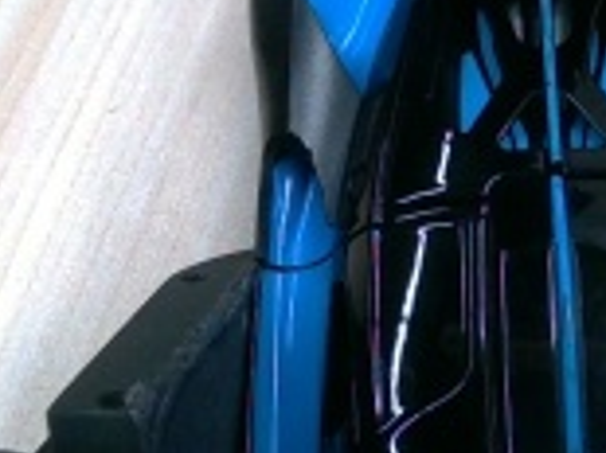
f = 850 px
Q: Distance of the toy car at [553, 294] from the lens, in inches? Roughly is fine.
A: 3 in
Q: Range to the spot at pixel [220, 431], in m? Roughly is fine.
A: 0.07 m
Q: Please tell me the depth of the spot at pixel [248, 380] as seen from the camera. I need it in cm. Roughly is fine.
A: 8 cm
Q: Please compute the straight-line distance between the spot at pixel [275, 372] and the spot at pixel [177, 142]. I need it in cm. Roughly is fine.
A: 5 cm
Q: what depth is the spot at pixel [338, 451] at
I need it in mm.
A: 74 mm
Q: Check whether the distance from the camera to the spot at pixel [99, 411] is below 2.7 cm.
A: no
